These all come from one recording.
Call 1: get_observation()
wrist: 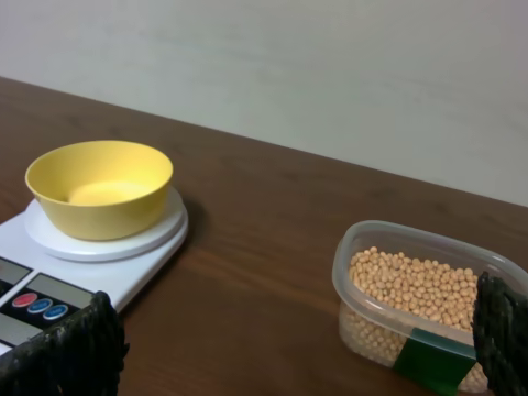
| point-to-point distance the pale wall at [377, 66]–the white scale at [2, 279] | 0.53 m. |
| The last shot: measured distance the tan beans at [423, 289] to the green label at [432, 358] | 0.07 m. |
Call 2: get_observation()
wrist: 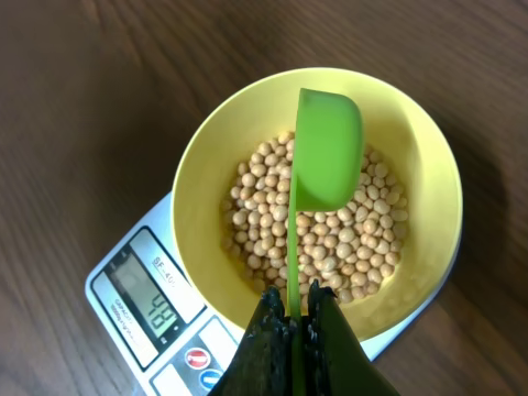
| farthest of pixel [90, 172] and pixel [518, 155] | Pixel [90, 172]. |
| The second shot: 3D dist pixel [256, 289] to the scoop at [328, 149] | 0.08 m. |
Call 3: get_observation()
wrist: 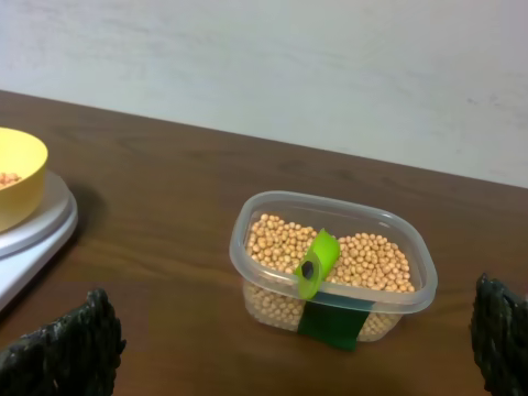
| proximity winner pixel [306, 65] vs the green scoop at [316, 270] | The green scoop at [316, 270]. |
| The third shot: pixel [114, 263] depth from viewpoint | 0.33 m. |
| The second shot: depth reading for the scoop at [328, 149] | 0.13 m. |
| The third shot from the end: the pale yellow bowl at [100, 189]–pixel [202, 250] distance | 0.12 m. |
